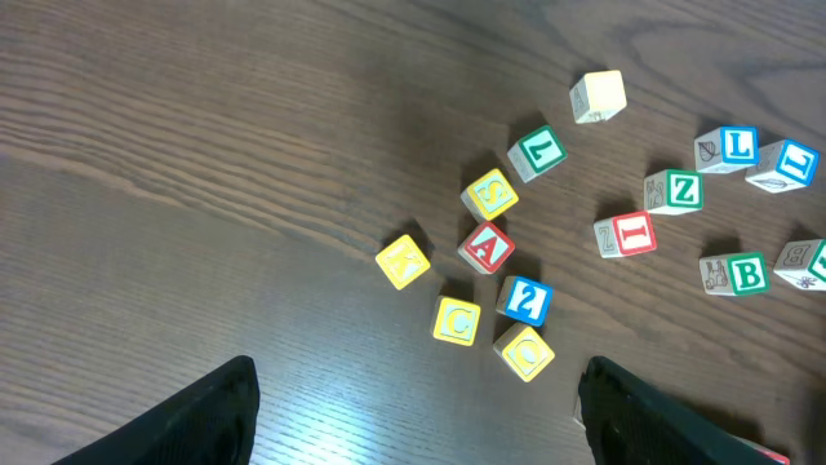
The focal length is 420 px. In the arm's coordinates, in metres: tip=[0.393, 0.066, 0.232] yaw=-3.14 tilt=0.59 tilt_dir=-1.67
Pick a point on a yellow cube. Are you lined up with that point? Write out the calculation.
Yellow cube: at (403, 262)
Going straight down, the gripper lands at: (392, 315)
Error right in the picture ~ 0.006 m
Error up in the picture ~ 0.040 m
Picture right, in the arm's axes = (cos(yaw), sin(yaw)) = (cos(-3.14), sin(-3.14)) = (-1.000, -0.002)
Picture up, in the arm's axes = (-sin(yaw), cos(yaw)) = (0.002, -1.000)
Move = error right * picture right + error up * picture up = 0.006 * (-1.000, -0.002) + 0.040 * (0.002, -1.000) = (-0.006, -0.040) m
New position = tip + move = (0.393, 0.066) + (-0.006, -0.040) = (0.387, 0.026) m
Distance to move = sqrt((-0.006)**2 + (-0.040)**2) = 0.040 m
Lined up (within 0.02 m)? 0.040 >= 0.02, so no
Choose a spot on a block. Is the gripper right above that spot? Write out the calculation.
Block: at (598, 92)
Going straight down, the gripper lands at: (392, 315)
Error right in the picture ~ 0.156 m
Error up in the picture ~ 0.175 m
Picture right, in the arm's axes = (cos(yaw), sin(yaw)) = (cos(-3.14), sin(-3.14)) = (-1.000, -0.002)
Picture up, in the arm's axes = (-sin(yaw), cos(yaw)) = (0.002, -1.000)
Move = error right * picture right + error up * picture up = 0.156 * (-1.000, -0.002) + 0.175 * (0.002, -1.000) = (-0.156, -0.175) m
New position = tip + move = (0.393, 0.066) + (-0.156, -0.175) = (0.237, -0.109) m
Distance to move = sqrt((-0.156)**2 + (-0.175)**2) = 0.234 m
Lined up (within 0.02 m)? 0.234 >= 0.02, so no
